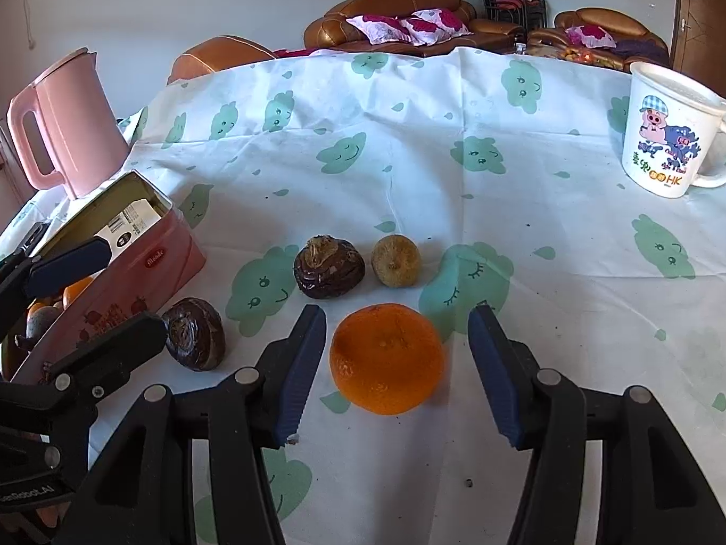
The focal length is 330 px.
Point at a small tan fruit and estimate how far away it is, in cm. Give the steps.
Pixel: (395, 259)
Edge pixels: (396, 234), (396, 287)
Size in pixels = 287 - 234 = 53 px
Physical size ~ 2.8 cm
Distance = focal length * physical size / size in pixels = 330 * 2.8 / 53 = 17.4 cm
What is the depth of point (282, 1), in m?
2.074
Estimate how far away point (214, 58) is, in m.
1.104
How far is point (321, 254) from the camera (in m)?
0.170
